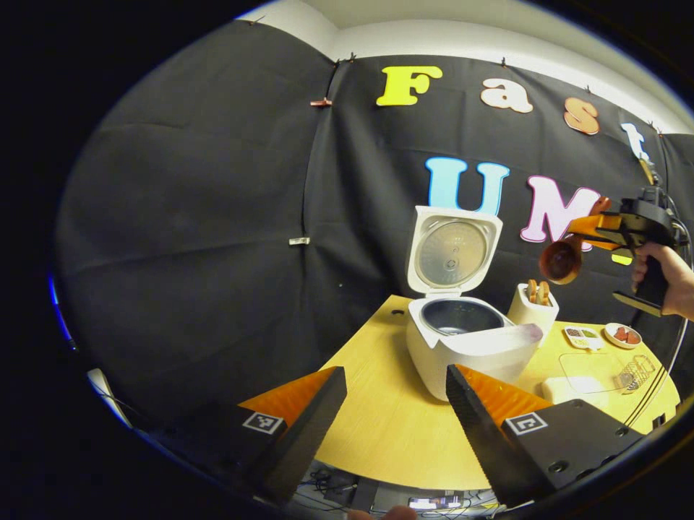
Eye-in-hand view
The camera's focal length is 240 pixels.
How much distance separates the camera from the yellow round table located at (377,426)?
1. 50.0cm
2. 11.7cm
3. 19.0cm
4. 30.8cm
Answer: 4
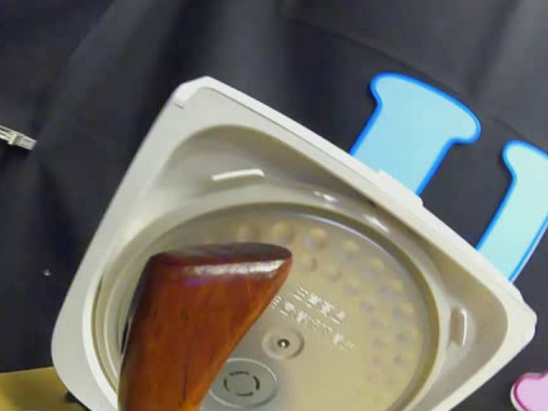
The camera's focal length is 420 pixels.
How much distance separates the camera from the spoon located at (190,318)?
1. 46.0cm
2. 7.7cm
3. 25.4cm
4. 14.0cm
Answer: 2
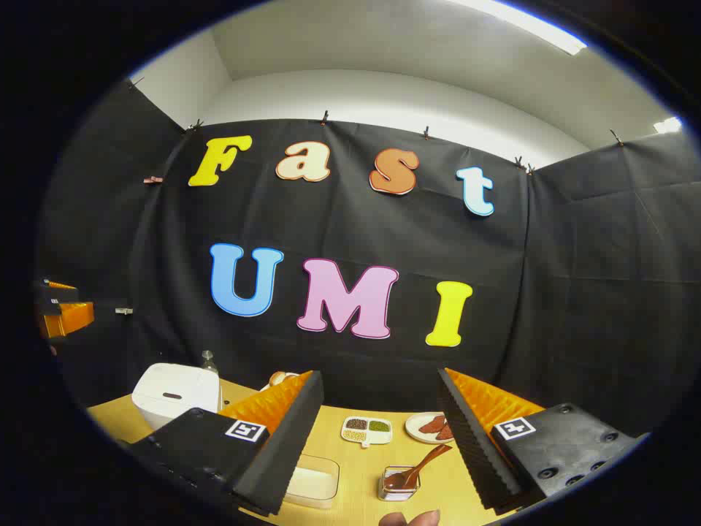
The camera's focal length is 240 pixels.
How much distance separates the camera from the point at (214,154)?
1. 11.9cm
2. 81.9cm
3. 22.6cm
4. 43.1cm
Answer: 2
